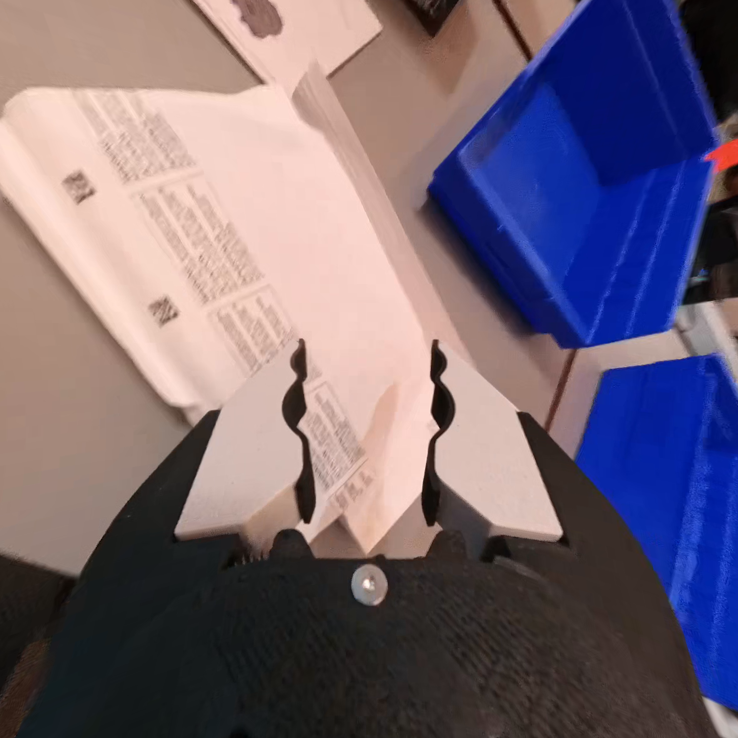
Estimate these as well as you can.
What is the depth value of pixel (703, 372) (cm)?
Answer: 30.9 cm.
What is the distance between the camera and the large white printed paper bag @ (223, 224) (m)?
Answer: 0.146 m.
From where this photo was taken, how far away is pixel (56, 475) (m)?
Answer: 0.144 m.
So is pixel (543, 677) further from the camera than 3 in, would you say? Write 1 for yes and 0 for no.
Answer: 0
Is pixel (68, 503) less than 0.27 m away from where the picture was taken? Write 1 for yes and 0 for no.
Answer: 1
